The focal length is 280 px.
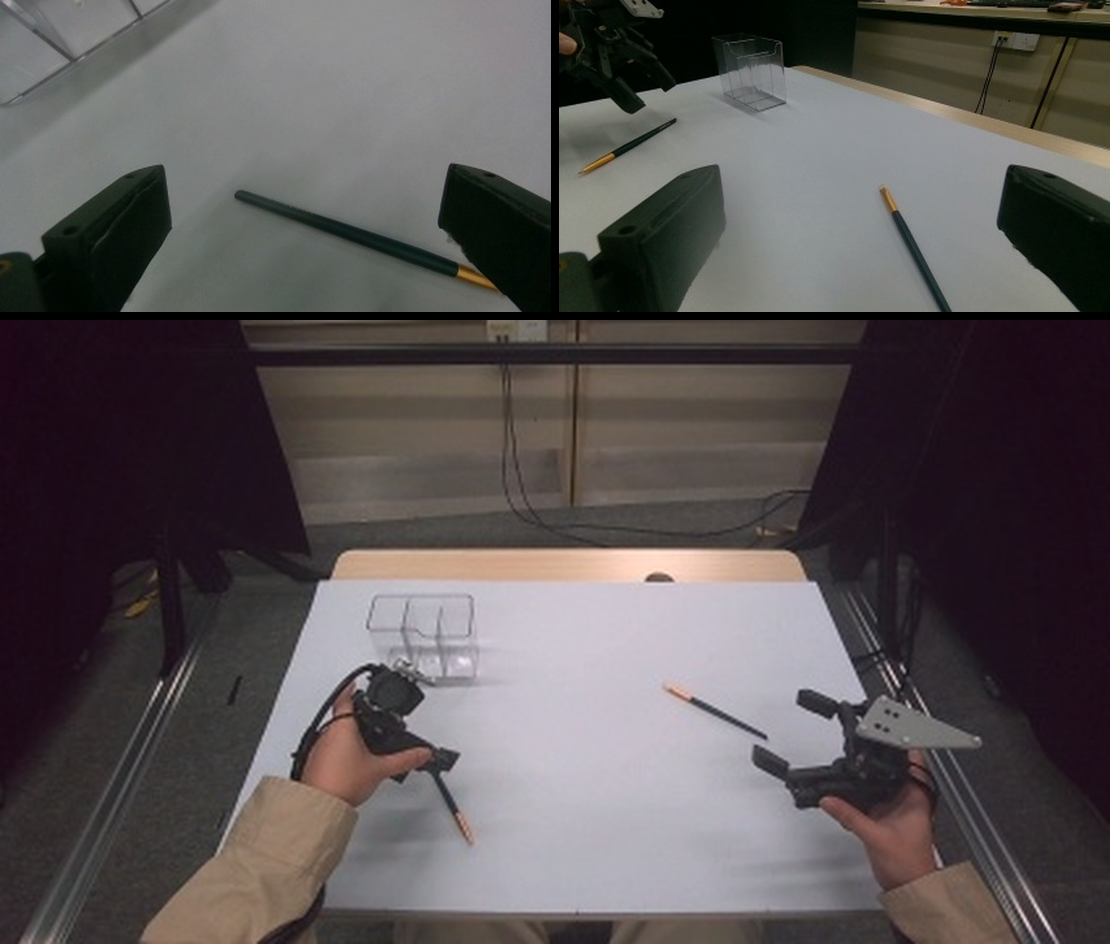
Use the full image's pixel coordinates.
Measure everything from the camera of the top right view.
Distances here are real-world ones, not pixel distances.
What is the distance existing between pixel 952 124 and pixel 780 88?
0.28 meters

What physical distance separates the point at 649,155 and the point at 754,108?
0.17 metres

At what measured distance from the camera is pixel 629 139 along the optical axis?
37.9cm

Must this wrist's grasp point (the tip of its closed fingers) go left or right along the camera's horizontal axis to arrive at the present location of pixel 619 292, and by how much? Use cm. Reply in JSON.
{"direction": "left", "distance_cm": 5.1}

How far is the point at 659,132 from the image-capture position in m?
0.40

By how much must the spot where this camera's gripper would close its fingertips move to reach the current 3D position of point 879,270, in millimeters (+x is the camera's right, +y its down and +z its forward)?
(24, 77, 93)

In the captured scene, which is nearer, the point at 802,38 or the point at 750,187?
the point at 750,187

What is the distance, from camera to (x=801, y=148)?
357 mm

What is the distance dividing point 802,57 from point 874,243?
1.09 metres

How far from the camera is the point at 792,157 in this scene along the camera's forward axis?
33.9cm

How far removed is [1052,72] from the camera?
1.19 m

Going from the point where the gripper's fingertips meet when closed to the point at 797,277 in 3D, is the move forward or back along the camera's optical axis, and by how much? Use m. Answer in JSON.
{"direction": "forward", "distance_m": 0.088}

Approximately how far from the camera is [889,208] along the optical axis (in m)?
0.26

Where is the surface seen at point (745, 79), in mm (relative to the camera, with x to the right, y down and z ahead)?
(-139, -118, 443)

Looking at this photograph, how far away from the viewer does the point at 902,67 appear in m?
1.62

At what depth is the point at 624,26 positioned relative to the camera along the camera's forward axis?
0.35 m

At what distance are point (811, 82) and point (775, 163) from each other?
0.29m

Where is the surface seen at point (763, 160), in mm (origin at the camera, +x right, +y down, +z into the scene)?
(-83, 6, 334)

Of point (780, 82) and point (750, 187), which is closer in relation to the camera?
point (750, 187)

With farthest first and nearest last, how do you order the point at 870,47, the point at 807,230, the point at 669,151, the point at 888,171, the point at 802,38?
the point at 870,47, the point at 802,38, the point at 669,151, the point at 888,171, the point at 807,230

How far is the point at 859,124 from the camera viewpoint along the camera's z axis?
1.368 feet

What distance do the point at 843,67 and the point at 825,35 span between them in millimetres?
215

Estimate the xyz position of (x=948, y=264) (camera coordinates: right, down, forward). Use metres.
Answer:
(0.085, 0.081, 0.208)

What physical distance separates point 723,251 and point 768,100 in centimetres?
29.5

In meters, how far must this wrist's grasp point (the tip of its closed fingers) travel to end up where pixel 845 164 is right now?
0.21

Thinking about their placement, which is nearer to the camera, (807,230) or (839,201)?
(807,230)

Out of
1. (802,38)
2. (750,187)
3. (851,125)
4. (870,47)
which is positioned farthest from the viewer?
(870,47)
